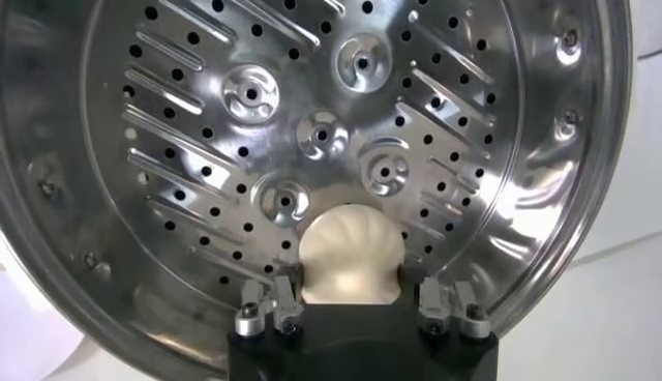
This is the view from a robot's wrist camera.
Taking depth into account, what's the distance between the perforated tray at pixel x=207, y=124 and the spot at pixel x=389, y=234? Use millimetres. 139 mm
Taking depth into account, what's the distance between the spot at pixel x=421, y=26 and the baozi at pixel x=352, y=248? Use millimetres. 149 mm
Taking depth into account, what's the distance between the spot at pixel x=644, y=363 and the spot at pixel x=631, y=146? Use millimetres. 372 mm
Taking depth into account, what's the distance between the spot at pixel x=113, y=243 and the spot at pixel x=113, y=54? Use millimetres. 111 mm
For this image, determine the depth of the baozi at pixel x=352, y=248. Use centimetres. 23.4 cm
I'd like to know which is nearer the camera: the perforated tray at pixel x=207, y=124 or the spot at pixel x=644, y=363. the perforated tray at pixel x=207, y=124
